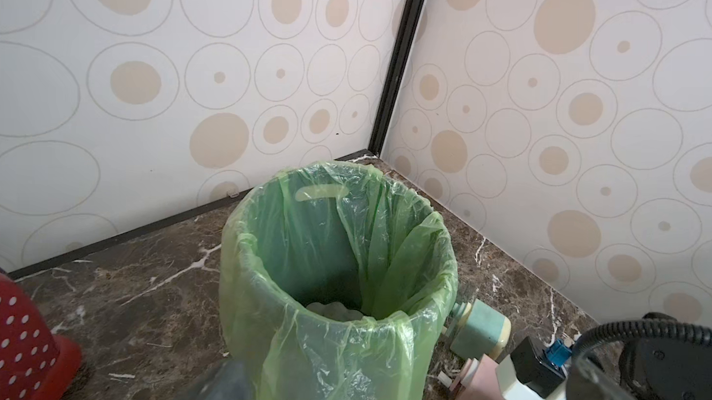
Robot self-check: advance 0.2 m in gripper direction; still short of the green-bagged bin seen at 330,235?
yes
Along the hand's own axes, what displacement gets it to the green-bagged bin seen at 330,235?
89 mm to the left, 139 mm down and 274 mm forward
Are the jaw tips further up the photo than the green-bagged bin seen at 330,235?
no
